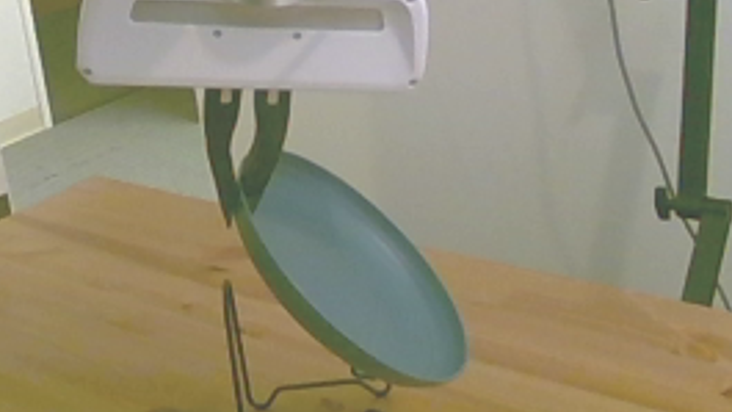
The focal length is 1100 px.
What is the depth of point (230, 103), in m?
0.636
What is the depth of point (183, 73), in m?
0.617
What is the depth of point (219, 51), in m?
0.613
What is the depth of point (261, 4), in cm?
60.6
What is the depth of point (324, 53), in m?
0.620
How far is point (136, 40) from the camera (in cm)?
60.6
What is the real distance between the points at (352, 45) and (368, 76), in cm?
2.2
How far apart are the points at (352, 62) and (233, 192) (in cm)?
11.1
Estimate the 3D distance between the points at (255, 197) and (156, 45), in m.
0.121
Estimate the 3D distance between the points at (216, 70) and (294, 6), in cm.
5.7
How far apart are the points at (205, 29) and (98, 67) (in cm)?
6.4
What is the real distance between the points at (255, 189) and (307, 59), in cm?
9.4
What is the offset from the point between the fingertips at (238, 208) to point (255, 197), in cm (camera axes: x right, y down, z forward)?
1.0, -0.9, -1.5
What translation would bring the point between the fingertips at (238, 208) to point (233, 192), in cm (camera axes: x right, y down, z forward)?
-0.3, -1.3, -1.8
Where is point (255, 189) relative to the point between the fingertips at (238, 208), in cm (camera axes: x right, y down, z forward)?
1.0, -1.4, -1.8
